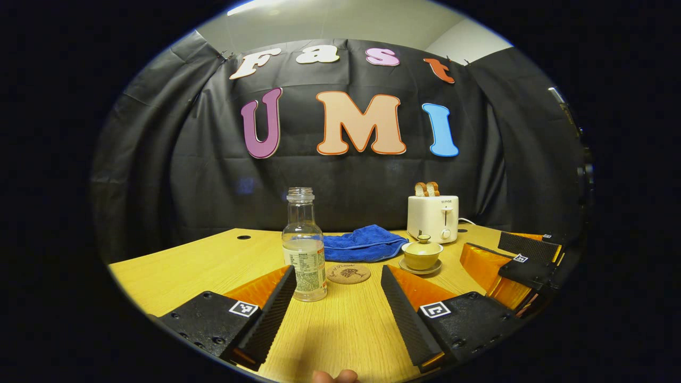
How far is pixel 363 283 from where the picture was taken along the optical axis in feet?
0.988

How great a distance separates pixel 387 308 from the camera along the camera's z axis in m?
0.210

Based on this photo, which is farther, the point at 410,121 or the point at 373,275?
the point at 410,121

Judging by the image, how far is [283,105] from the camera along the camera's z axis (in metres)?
0.667

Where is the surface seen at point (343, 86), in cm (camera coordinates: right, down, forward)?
(1.8, -58.5, 66.4)

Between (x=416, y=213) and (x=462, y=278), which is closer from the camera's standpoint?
(x=462, y=278)

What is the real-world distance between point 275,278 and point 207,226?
0.869 metres

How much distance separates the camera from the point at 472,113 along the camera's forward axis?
2.073 ft

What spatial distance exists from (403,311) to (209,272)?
430 millimetres

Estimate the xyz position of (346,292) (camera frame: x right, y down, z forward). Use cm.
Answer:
(1.1, 21.0, 27.1)

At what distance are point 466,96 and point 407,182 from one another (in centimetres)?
76.5

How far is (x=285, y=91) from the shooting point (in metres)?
0.666

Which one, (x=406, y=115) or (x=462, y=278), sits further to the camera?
(x=406, y=115)

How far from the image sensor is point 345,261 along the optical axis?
41.1cm

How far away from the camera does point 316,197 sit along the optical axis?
27.60 inches

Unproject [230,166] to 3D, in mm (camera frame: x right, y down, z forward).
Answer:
(-531, -148, 688)

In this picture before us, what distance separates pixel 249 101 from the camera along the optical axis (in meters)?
0.675

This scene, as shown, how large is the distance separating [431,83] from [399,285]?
104.8 cm

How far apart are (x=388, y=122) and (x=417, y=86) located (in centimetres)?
34.4

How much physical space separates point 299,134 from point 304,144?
57mm

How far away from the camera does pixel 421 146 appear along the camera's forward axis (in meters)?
0.662
